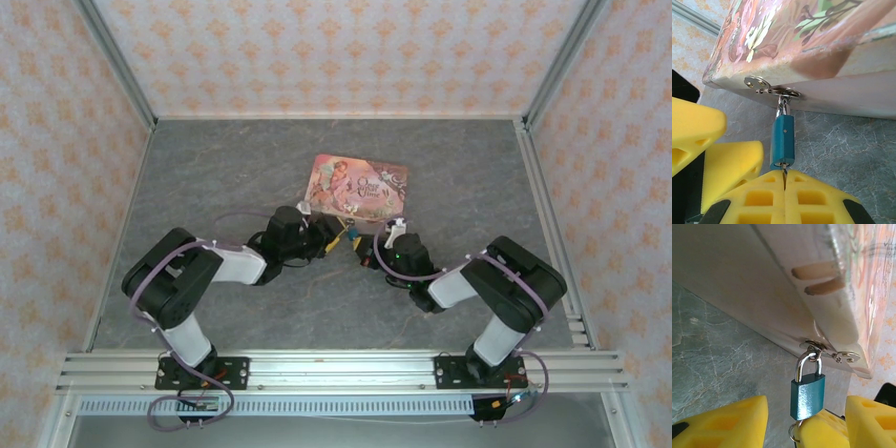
In the pointing direction, the distance still to close between the jaws and the small blue padlock at (808,397) is 18 mm.
Measured left/right from the fingertips, the small blue padlock at (808,397) sits 1 mm to the right.
